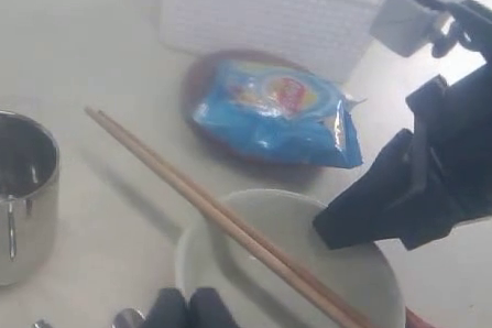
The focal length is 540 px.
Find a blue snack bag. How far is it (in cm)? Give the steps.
Position in the image: (276, 108)
Edge pixels: (198, 101), (354, 127)
Size in pixels = √((354 − 198)² + (127 − 101)²) = 158 px
Real size ≈ 12.6 cm
Depth = focal length × real size ÷ size in pixels = 540 × 12.6 ÷ 158 = 43.1 cm
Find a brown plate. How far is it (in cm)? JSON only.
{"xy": [199, 84], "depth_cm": 47.1}
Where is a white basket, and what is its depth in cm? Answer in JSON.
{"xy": [265, 3], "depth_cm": 50.7}
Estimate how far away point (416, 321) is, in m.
0.370
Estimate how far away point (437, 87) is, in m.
0.305
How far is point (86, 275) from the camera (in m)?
0.360
